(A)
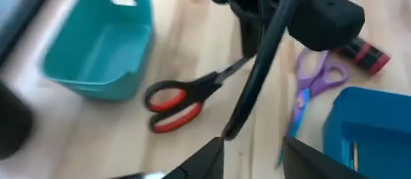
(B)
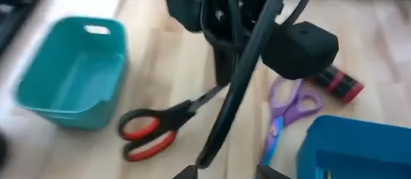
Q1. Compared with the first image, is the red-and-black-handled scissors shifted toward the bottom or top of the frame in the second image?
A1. bottom

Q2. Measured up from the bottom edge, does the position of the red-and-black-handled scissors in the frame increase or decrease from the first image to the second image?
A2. decrease

